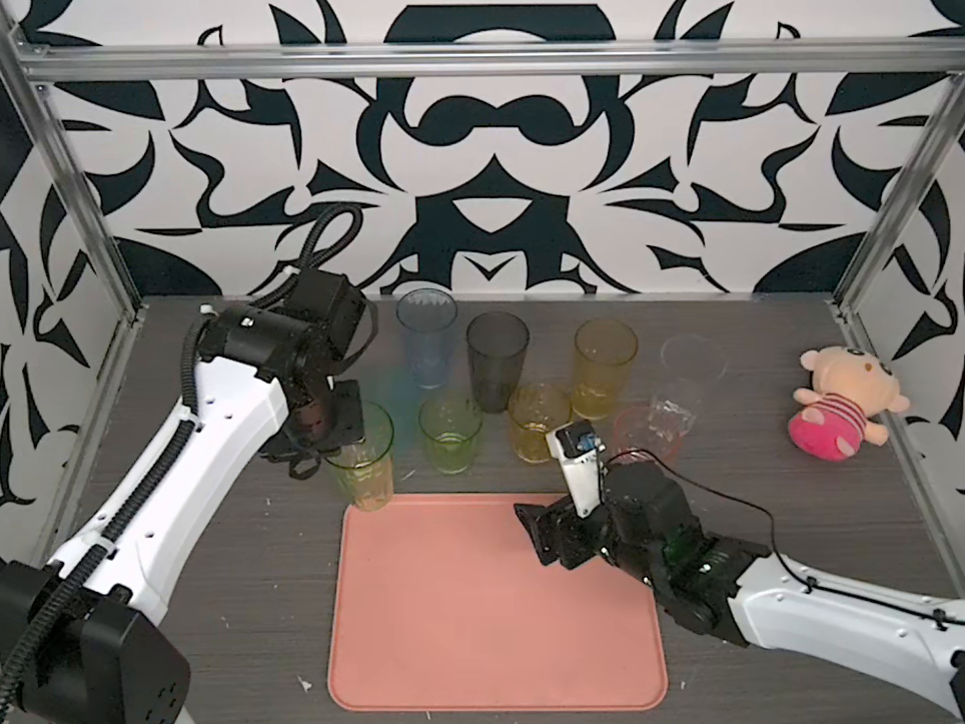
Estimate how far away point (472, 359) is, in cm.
102.2
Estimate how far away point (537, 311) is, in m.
1.263
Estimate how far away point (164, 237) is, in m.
1.204
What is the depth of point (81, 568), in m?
0.444
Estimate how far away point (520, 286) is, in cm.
127.9
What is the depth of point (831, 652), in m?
0.557
